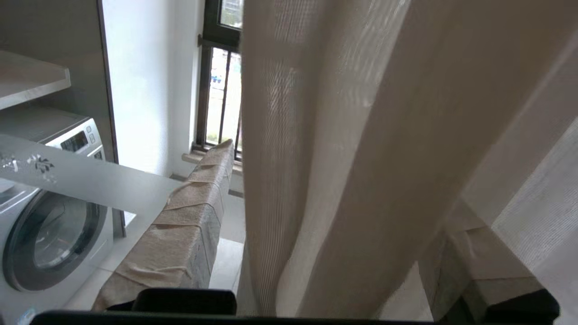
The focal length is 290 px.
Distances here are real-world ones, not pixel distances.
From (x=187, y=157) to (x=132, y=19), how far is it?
946 millimetres

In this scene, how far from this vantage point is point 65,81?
47.73 inches

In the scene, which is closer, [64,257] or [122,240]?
[64,257]

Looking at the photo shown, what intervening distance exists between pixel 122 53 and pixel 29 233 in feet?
2.587

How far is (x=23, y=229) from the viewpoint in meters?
0.969

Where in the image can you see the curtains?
(343, 135)

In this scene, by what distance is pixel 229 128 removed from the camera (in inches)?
79.03

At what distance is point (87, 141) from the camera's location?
46.44 inches

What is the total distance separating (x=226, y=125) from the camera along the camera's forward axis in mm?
1992

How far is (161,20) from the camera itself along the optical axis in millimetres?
1472

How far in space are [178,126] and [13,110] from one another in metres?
0.865

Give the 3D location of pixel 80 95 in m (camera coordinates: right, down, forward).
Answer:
(-0.924, -0.316, 1.245)

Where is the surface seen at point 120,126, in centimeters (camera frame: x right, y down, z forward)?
(-82.7, -19.9, 138.0)

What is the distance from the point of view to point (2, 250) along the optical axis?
92.6cm

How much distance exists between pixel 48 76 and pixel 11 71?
118 mm

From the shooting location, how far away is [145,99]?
1.537 meters

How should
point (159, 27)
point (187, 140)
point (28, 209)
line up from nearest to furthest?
point (28, 209), point (159, 27), point (187, 140)

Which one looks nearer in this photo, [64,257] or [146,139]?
[64,257]
